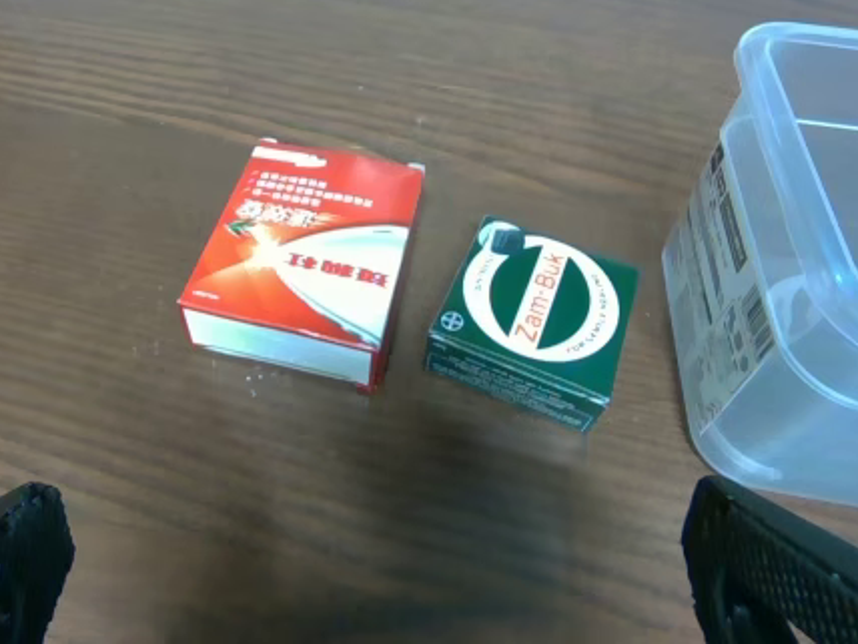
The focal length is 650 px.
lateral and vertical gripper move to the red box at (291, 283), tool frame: left 0.02 meters, down 0.03 meters
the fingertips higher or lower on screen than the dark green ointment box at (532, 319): lower
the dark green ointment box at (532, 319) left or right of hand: right
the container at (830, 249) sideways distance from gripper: right 0.11 meters
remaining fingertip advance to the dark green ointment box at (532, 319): 0.13 meters
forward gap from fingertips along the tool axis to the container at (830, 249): 0.07 meters
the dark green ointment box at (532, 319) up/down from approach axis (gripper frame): down 0.04 meters
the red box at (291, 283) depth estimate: 0.23 meters
